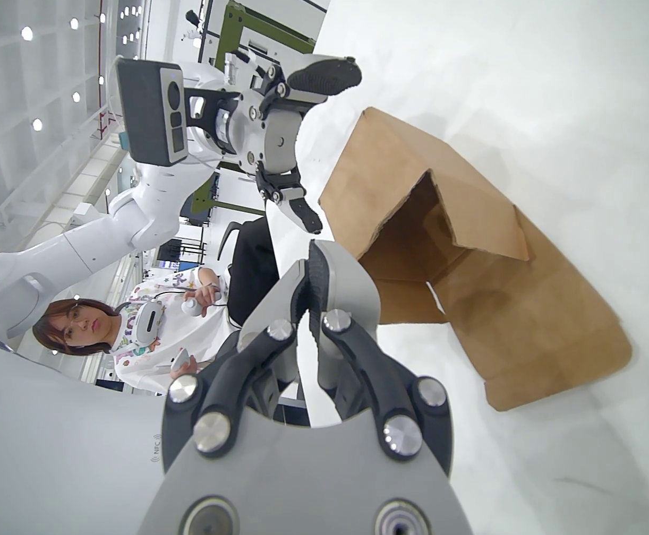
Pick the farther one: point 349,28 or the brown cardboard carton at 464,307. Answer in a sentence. Of point 349,28 and the brown cardboard carton at 464,307, the one farther from the camera is point 349,28.
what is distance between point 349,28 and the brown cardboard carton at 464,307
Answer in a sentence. Taking depth into account, point 349,28 and the brown cardboard carton at 464,307 are 40.3 cm apart.
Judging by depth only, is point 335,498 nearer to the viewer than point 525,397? Yes.
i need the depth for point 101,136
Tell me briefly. The depth at point 101,136 is 494.9 cm.
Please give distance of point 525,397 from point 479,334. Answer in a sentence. Point 479,334 lies at a distance from point 525,397 of about 4.2 cm.
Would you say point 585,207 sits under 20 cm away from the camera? Yes.
